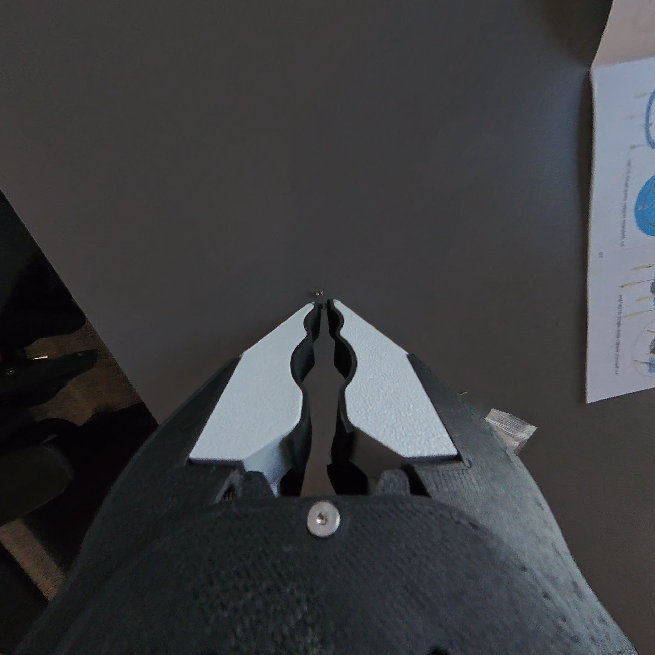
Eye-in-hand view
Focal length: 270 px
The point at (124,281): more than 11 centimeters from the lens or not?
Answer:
Yep.
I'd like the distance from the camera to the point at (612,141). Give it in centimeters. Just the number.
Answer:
16.4
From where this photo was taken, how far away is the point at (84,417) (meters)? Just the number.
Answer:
0.909
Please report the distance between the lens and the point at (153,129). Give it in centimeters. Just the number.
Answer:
14.3
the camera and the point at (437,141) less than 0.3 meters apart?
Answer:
Yep.
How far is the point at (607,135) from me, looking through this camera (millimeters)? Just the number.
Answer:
163
